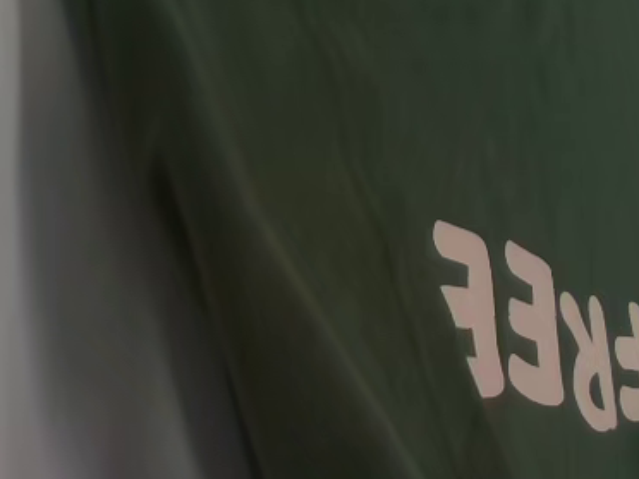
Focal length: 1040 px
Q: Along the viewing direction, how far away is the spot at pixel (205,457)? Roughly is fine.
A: 224 mm
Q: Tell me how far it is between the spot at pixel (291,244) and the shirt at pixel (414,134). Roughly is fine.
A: 80 mm
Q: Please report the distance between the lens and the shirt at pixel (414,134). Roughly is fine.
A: 320 mm
